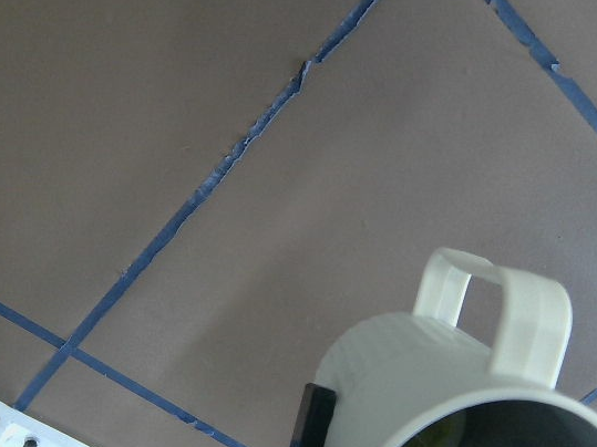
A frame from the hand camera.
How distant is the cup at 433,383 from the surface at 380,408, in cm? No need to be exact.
2
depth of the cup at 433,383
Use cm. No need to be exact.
15
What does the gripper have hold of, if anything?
It appears to be a white mug.
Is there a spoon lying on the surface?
No, there isn't.
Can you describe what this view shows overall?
A white mug with a squared handle fills the lower right of the view, seen close up against a plain brownish-grey surface. Blue lines, some with ragged edges, cross the surface. A small dark piece sits against the mug's left side, and part of a white object shows in the bottom left corner.
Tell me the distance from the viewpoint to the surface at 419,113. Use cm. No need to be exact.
36
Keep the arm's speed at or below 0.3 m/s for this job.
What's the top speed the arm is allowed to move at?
The arm may move at up to 0.3 m/s.
